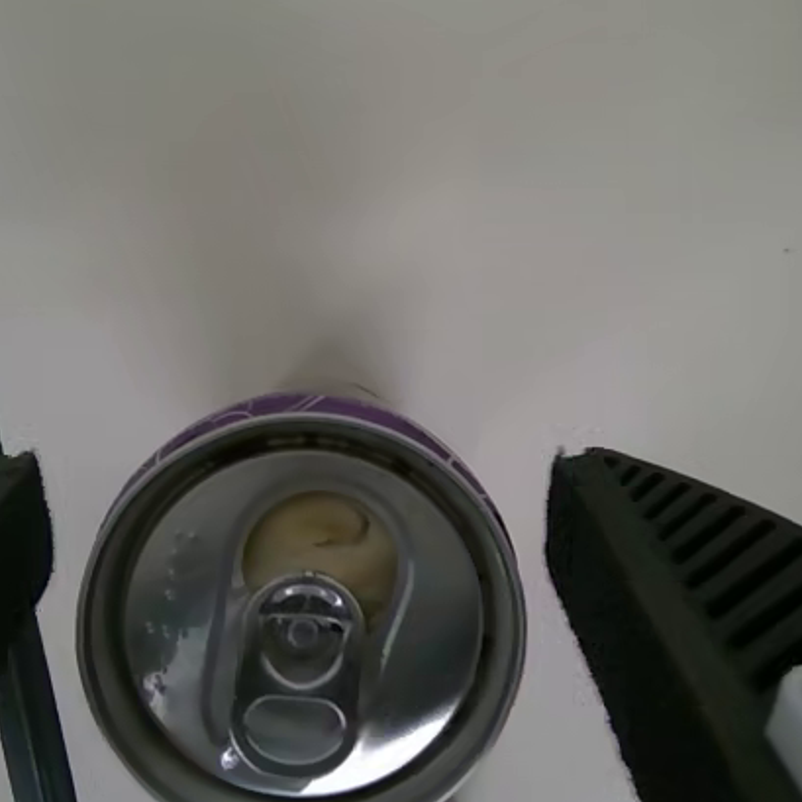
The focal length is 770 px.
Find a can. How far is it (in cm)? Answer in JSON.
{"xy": [302, 628], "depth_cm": 9.3}
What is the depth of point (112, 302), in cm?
23.8
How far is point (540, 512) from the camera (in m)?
0.24
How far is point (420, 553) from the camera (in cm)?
9.3
